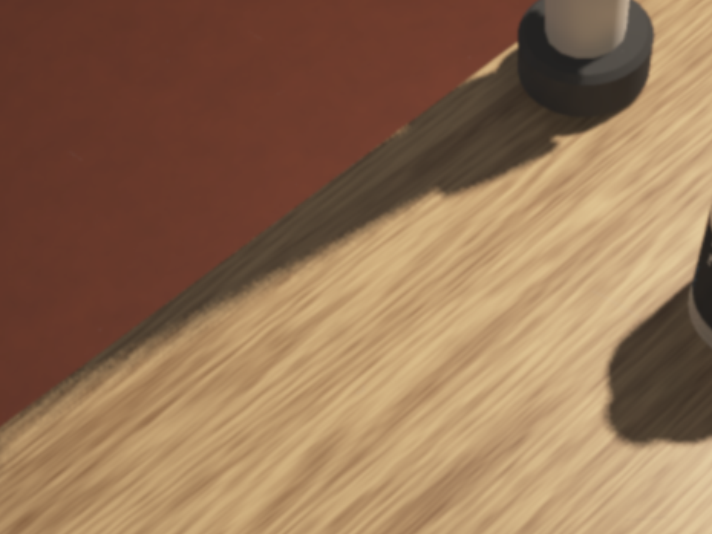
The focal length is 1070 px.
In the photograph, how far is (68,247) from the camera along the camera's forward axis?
1663 mm

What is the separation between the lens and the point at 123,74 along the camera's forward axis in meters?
1.84

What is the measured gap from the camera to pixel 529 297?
55.2 cm

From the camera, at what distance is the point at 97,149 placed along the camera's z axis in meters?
1.76

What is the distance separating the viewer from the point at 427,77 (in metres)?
1.75

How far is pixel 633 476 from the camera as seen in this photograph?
1.619 feet

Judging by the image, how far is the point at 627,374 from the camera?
20.53 inches

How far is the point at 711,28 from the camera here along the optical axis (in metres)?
0.63

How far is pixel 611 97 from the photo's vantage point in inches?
23.33
